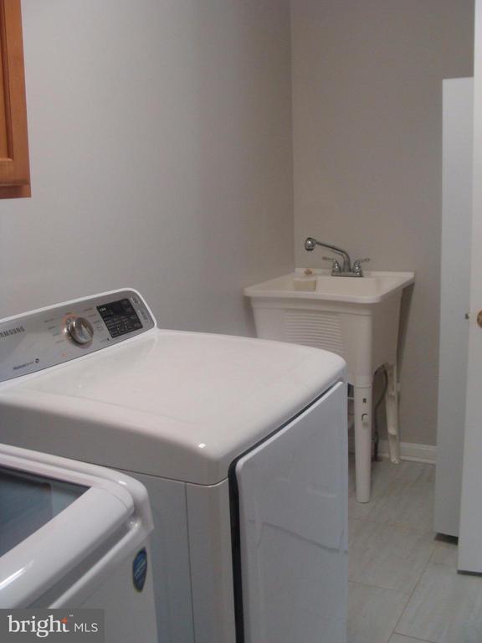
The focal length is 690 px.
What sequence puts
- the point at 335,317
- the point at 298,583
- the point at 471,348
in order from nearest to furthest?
1. the point at 298,583
2. the point at 471,348
3. the point at 335,317

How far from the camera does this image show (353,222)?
3.27 m

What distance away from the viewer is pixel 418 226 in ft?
10.3

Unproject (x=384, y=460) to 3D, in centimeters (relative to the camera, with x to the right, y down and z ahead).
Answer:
(69, 67, 331)

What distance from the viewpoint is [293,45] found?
3.24m

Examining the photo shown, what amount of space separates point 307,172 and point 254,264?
25.5 inches

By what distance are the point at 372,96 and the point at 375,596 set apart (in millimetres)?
2124

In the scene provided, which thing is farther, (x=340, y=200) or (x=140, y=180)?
(x=340, y=200)

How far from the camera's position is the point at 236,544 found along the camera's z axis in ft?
3.87

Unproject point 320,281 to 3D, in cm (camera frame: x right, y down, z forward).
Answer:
(37, -19, 320)

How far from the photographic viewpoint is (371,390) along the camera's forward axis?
285 cm

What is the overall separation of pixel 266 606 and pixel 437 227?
2.22m

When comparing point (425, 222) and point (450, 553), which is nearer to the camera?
point (450, 553)

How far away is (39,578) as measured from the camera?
0.74m

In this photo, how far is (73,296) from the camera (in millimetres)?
1908

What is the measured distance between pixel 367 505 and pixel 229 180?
57.2 inches

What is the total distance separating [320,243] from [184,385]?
1998mm

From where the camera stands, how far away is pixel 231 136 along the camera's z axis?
271 centimetres

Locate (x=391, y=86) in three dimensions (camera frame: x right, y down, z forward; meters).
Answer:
(0.68, -1.06, 3.08)

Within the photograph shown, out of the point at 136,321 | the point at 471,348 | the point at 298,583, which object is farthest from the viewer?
the point at 471,348

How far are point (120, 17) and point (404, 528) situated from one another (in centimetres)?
208

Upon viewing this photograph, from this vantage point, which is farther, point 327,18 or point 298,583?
point 327,18

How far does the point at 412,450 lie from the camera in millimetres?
3305
